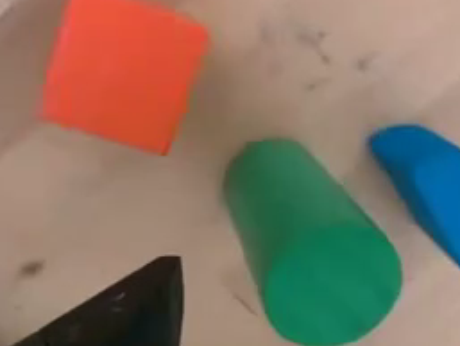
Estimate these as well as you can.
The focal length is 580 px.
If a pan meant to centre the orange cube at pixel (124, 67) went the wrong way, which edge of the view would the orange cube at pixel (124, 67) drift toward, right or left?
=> left
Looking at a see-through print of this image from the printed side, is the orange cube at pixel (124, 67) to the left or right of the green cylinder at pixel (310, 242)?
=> left
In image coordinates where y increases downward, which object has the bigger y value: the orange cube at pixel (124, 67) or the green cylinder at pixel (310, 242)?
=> the green cylinder
